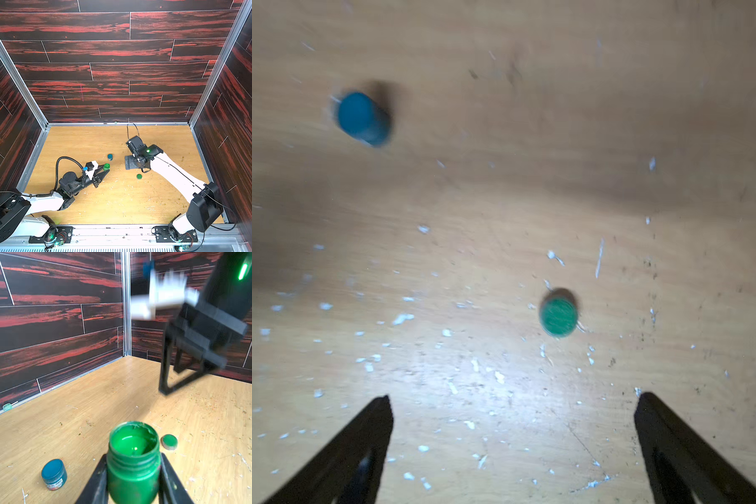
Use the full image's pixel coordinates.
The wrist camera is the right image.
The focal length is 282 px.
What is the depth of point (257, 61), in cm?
26.8
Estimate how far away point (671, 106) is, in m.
0.237
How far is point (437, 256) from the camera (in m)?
0.257
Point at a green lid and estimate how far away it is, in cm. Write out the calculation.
Pixel: (558, 314)
Edges: (540, 317), (577, 317)
Span in pixels = 577 - 540 = 37 px
Physical span ≈ 3.1 cm
Depth = focal length · physical span / span in pixels = 282 · 3.1 / 37 = 23.6 cm
